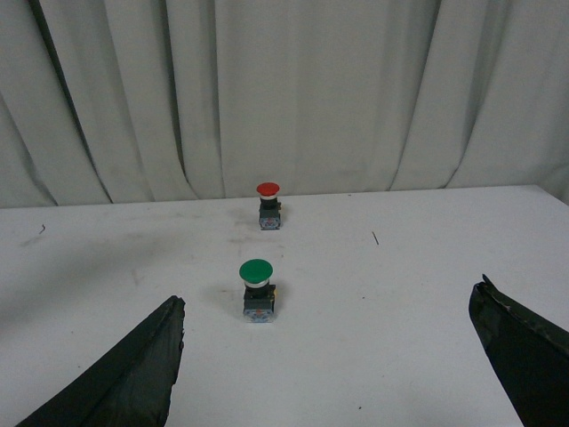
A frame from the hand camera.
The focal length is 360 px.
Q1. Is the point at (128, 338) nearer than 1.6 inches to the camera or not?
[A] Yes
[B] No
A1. B

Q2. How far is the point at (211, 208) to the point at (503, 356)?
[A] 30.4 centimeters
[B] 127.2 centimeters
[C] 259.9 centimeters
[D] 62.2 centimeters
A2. D

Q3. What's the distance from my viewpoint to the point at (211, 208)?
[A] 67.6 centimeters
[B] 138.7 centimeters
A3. A

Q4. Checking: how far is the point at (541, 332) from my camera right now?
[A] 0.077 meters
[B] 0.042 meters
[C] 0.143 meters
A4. A

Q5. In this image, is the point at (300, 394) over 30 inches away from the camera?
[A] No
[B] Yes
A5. A

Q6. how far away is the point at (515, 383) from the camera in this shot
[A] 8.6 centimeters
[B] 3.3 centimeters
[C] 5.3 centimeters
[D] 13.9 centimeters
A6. A

